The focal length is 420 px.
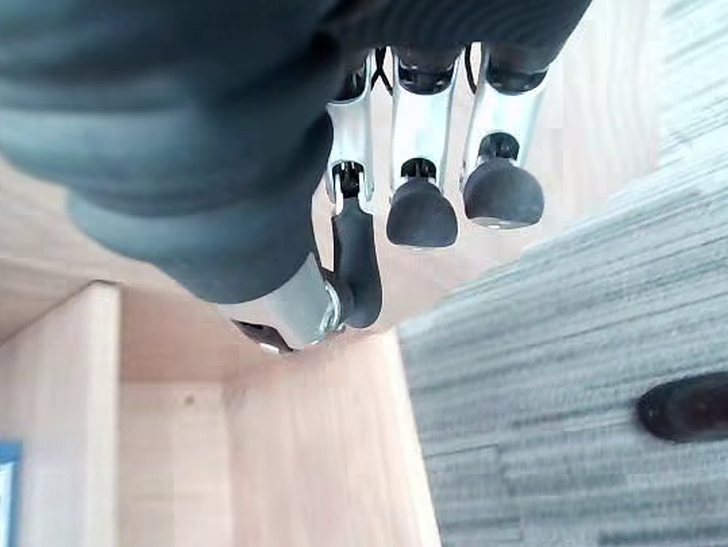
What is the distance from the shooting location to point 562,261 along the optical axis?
27.36 inches

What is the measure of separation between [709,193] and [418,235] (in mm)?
681

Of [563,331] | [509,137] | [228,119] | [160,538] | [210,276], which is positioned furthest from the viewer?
[563,331]

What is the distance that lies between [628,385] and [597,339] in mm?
72

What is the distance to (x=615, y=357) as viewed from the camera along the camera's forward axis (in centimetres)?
63.6

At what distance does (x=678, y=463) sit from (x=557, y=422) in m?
0.144

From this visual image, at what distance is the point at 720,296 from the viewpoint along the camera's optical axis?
59.9 cm

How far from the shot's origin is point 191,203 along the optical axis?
62mm

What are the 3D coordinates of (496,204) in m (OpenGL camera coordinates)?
(0.038, 0.020, -0.129)

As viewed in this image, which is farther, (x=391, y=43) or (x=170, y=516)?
(x=170, y=516)

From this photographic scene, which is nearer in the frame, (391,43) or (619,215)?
(391,43)

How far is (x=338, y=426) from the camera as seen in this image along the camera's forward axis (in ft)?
1.914

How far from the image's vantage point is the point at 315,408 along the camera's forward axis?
59.8 centimetres

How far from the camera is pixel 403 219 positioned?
0.452 ft

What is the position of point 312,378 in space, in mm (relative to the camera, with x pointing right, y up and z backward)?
(-75, -155, -612)

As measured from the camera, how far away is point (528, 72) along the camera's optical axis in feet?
0.401

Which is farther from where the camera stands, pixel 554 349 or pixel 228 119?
pixel 554 349

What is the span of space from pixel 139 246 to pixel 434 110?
0.104m

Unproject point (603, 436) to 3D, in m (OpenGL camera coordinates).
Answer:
(0.333, -0.230, -0.618)

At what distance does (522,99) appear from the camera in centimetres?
13.0

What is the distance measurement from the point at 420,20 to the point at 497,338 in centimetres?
68.2

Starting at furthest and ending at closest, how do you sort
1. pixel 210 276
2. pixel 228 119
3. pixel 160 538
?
pixel 160 538 → pixel 210 276 → pixel 228 119

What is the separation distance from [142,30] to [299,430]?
61.0 cm
